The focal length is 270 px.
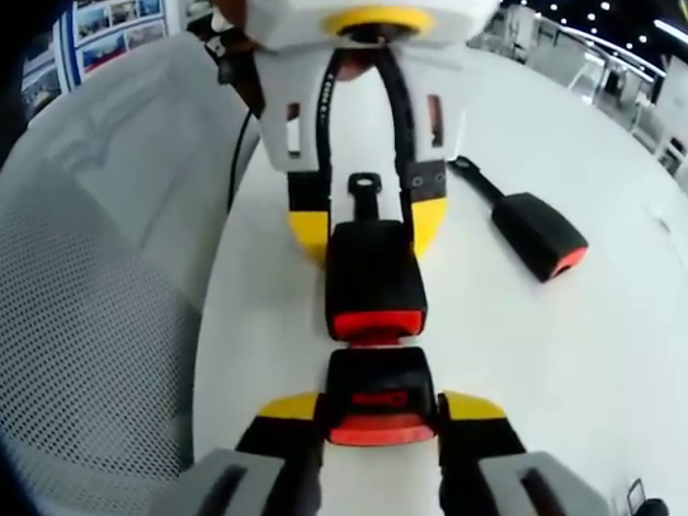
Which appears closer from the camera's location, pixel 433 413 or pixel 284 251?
pixel 433 413

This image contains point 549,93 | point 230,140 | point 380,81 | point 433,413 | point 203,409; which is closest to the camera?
point 433,413

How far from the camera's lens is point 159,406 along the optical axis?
11.5 cm

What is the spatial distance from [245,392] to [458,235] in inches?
6.90

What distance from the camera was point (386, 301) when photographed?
0.123 meters

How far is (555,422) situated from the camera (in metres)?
0.096

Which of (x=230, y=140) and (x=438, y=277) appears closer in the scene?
(x=438, y=277)

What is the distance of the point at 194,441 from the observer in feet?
0.356

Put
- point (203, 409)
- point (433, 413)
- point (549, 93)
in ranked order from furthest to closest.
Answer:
point (549, 93) > point (203, 409) > point (433, 413)

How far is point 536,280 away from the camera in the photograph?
15.6cm

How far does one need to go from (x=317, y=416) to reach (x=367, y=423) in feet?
0.085

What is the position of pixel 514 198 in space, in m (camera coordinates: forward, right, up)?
(0.179, 0.133, 0.050)

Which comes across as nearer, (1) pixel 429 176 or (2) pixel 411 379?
(2) pixel 411 379

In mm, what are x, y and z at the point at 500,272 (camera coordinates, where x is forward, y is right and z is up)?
(163, 107, -9)

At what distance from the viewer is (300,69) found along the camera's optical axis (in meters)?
0.093

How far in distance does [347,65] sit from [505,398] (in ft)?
0.645

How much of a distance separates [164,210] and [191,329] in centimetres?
9.4

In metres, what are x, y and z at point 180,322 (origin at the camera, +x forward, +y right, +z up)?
(0.162, -0.117, -0.042)

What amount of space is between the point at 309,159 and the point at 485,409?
13.1 cm

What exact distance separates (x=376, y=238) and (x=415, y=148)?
0.055 m

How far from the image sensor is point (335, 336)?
13.3 centimetres

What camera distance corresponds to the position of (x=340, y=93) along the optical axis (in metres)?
0.401

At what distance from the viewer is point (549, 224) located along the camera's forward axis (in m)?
0.153
